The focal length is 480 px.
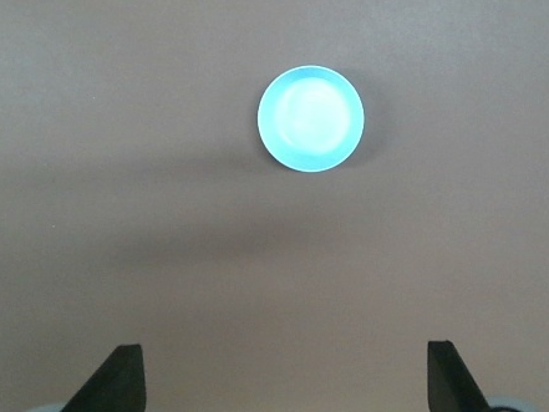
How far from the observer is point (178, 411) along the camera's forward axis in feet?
2.333

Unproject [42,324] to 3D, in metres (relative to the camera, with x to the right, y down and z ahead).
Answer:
(-0.316, 0.161, 0.699)

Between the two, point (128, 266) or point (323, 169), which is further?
point (128, 266)

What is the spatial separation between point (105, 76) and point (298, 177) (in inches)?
10.46

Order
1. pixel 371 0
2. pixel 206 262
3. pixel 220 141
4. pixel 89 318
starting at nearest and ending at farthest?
pixel 371 0
pixel 220 141
pixel 206 262
pixel 89 318

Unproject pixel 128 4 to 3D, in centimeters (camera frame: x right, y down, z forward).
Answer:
(-17.2, -23.9, 57.1)

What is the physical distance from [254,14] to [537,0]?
1.074 feet

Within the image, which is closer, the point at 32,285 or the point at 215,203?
the point at 215,203

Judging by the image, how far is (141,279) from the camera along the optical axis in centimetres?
66.3

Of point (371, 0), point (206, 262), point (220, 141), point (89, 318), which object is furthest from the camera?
point (89, 318)

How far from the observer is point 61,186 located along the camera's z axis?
0.642m

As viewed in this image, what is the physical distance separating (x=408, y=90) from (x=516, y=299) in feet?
1.005

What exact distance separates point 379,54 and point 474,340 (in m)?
0.394

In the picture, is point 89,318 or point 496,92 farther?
point 89,318

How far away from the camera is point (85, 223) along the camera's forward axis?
0.652 m

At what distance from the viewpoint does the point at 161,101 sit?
59.7 cm

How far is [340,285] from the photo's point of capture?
63.2 cm

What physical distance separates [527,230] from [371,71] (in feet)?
0.920

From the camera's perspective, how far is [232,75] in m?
0.579

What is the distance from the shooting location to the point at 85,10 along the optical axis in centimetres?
57.9

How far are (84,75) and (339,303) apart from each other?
0.431 m

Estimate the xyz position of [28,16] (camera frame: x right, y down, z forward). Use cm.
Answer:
(-29.5, -22.8, 59.0)

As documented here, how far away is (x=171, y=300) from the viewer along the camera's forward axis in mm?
666
